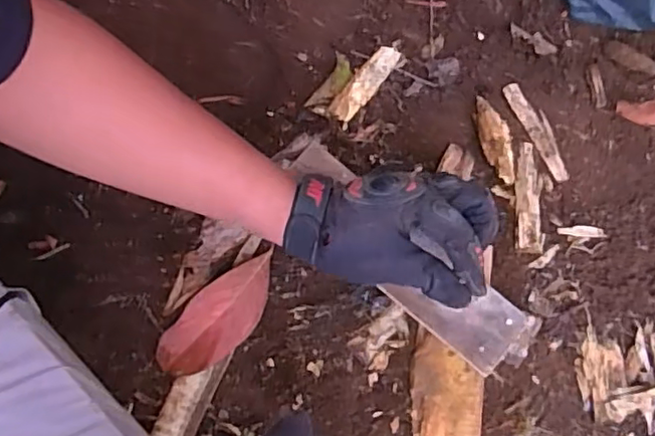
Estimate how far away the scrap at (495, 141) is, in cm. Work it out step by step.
Edge pixels: (480, 96), (508, 186)
Physical size ≈ 8.9 cm
Size in the image = sqrt((508 - 480)^2 + (186 - 96)^2) = 94 px
Focal length ≈ 610 px
Distance = focal length * physical size / size in the image = 610 * 8.9 / 94 = 57.8 cm
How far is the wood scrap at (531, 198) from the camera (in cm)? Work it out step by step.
Edge pixels: (528, 142), (530, 254)
Physical size ≈ 10.4 cm
Size in the image = sqrt((530 - 528)^2 + (254 - 142)^2) = 112 px
Distance = focal length * physical size / size in the image = 610 * 10.4 / 112 = 56.6 cm
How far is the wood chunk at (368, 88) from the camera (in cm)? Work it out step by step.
Edge pixels: (394, 47), (335, 118)
Physical size ≈ 8.6 cm
Size in the image = sqrt((394 - 335)^2 + (118 - 47)^2) = 92 px
Distance = focal length * physical size / size in the image = 610 * 8.6 / 92 = 57.0 cm
